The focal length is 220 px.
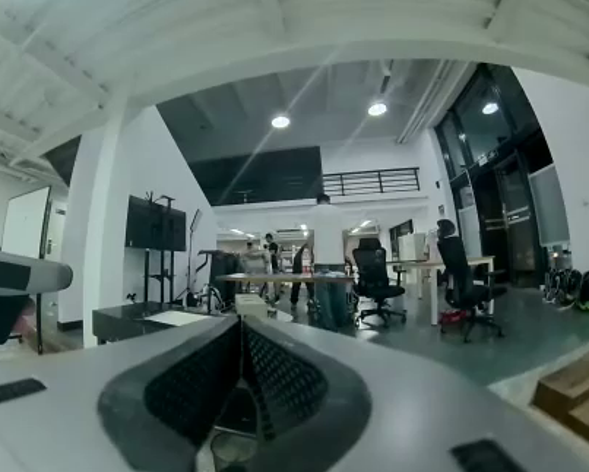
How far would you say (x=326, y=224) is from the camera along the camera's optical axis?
8.740 feet

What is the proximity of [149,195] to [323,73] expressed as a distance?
15.734 feet

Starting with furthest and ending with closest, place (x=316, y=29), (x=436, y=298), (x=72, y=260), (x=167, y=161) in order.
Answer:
(x=167, y=161)
(x=436, y=298)
(x=72, y=260)
(x=316, y=29)

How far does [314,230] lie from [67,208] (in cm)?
286.5

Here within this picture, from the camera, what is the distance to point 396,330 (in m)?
2.506

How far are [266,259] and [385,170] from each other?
5.081 meters

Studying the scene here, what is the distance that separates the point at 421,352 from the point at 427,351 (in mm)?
73

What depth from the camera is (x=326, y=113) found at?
6.241 m

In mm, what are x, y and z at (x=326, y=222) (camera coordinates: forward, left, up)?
(2666, -384, 152)

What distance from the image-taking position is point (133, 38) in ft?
3.286

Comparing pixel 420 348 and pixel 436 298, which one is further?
pixel 436 298

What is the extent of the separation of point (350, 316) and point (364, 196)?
472.7cm

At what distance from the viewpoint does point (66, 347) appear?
119.4 centimetres

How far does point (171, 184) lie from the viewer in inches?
123.40

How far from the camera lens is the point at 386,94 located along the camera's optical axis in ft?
16.650

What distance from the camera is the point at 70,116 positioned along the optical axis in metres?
1.396

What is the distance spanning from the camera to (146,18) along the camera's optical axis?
0.886m

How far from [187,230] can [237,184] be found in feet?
12.369

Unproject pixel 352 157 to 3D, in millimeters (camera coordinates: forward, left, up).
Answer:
(6942, -1955, 2492)

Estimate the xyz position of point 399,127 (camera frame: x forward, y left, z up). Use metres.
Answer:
(6.647, -3.577, 3.392)

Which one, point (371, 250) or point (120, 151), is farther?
point (371, 250)

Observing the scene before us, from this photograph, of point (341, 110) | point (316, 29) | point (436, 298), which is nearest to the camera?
point (316, 29)

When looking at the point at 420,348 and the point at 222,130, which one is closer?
the point at 420,348
